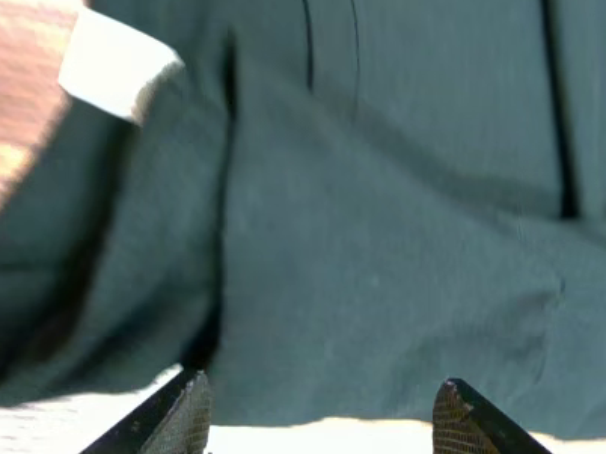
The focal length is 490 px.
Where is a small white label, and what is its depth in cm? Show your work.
Position in the image: (118, 61)
Opposite edges: (100, 107), (135, 30)
Size in the image = √((135 − 100)² + (107 − 30)²) = 85 px
Physical size ≈ 2.9 cm
Distance = focal length × physical size / size in the image = 490 × 2.9 / 85 = 16.7 cm
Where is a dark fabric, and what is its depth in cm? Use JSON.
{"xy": [456, 177], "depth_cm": 23.0}
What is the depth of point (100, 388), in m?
0.170
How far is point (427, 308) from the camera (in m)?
0.225
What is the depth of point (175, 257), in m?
0.182
